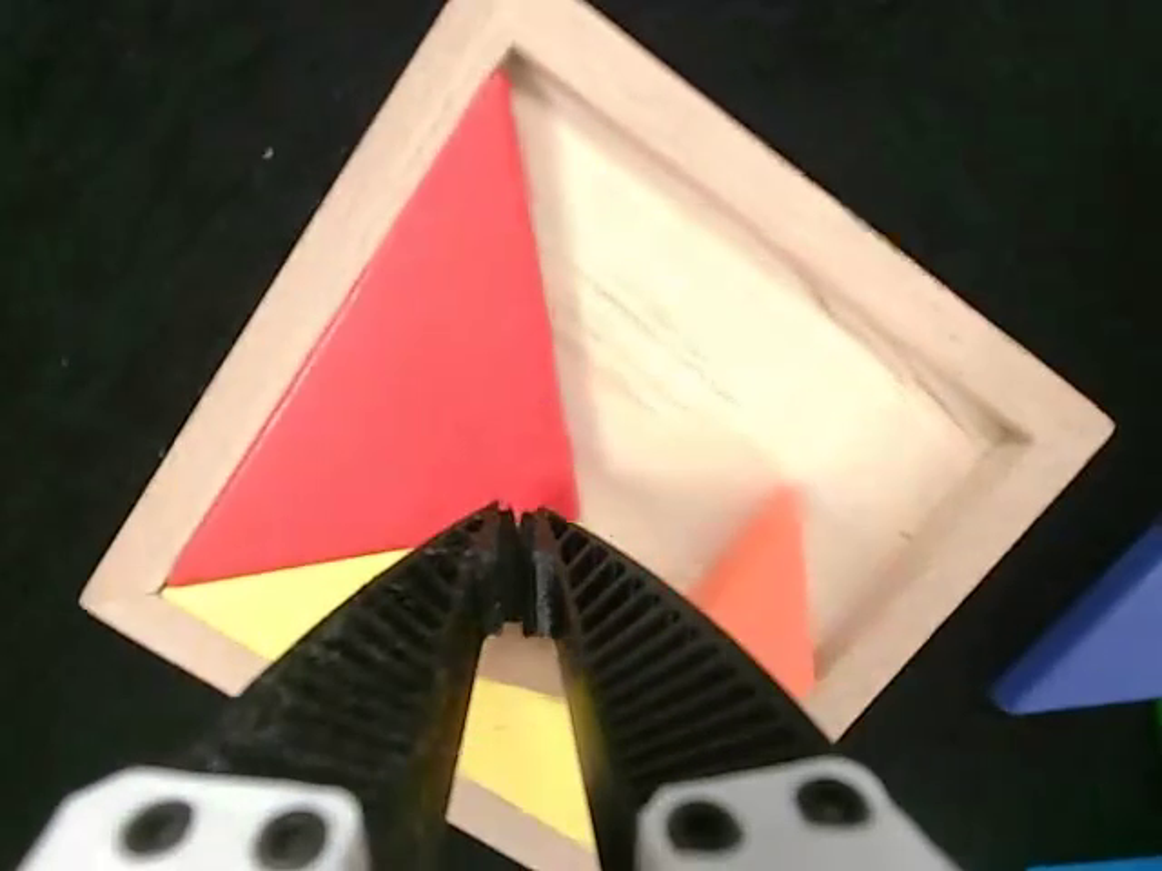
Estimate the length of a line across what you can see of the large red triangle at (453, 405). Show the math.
Physical span: about 4.5 cm
Endpoints: (331, 326), (572, 481)
Span in pixels = sqrt((572 - 331)^2 + (481 - 326)^2) = 287 px
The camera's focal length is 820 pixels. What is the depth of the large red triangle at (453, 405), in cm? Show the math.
Distance = focal length * physical span / span in pixels = 820 * 4.5 / 287 = 12.9 cm
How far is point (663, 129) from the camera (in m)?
0.12
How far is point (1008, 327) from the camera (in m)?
0.13
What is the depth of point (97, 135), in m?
0.12
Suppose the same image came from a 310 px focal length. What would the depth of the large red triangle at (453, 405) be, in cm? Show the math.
Distance = focal length * physical span / span in pixels = 310 * 4.5 / 287 = 4.9 cm
